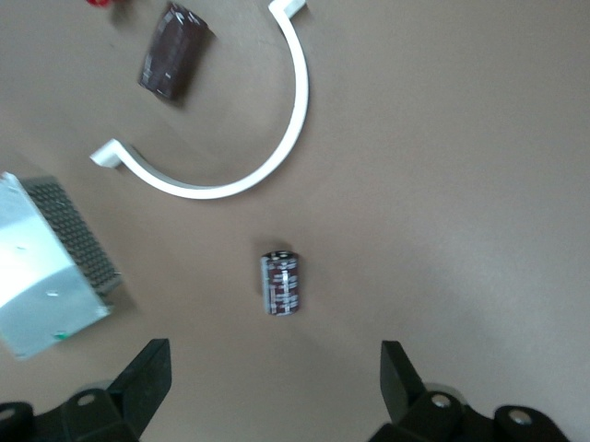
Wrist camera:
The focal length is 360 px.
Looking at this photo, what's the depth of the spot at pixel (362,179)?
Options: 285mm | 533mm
285mm
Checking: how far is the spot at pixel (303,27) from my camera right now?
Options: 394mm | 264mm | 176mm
264mm
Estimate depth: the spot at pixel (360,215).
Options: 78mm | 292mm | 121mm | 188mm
292mm
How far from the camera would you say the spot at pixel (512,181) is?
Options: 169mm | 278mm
278mm
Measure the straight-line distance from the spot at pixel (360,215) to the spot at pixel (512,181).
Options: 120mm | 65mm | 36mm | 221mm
120mm
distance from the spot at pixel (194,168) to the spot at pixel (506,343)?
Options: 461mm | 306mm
306mm
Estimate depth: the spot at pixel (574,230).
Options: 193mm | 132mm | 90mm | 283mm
283mm
